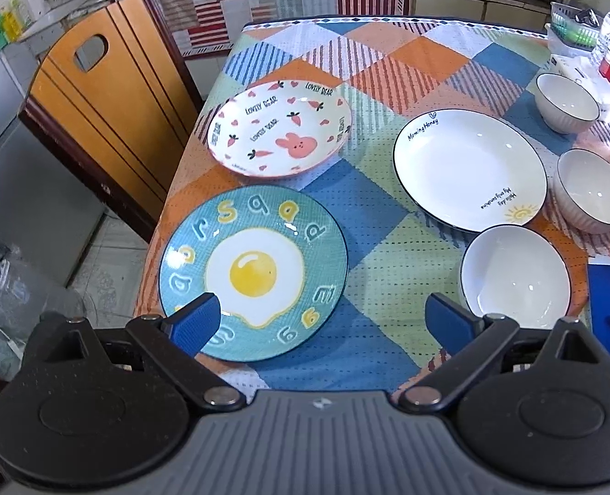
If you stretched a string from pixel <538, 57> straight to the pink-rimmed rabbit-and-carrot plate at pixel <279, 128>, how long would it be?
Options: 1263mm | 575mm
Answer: 575mm
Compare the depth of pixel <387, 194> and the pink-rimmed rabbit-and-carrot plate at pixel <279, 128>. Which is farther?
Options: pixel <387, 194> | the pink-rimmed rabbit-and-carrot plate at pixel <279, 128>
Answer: the pink-rimmed rabbit-and-carrot plate at pixel <279, 128>
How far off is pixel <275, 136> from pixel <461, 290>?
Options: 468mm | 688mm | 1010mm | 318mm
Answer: 318mm
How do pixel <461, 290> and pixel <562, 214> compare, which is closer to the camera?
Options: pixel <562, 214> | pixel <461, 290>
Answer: pixel <461, 290>
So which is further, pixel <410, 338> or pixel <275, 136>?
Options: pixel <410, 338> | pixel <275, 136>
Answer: pixel <275, 136>
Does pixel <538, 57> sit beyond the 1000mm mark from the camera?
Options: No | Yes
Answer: No
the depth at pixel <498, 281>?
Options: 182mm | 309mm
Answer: 309mm
